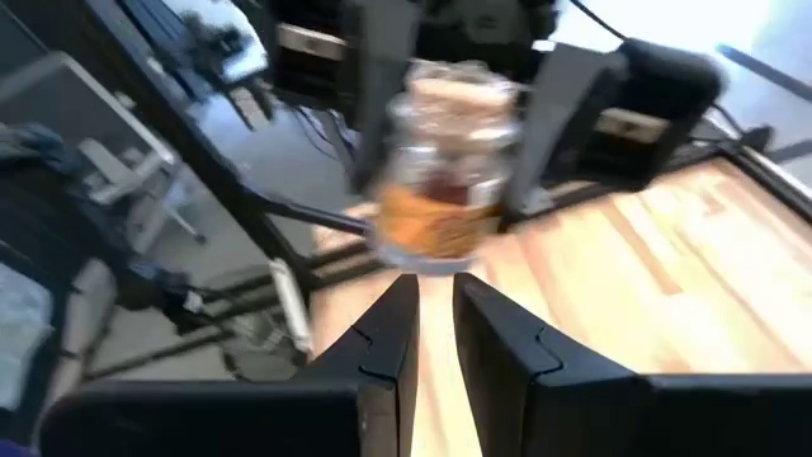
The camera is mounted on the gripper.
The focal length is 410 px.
wrist cam up-down from the gripper axis to the jar at (438, 191) = up: 2cm
the jar at (438, 191) distance from lens = 12cm
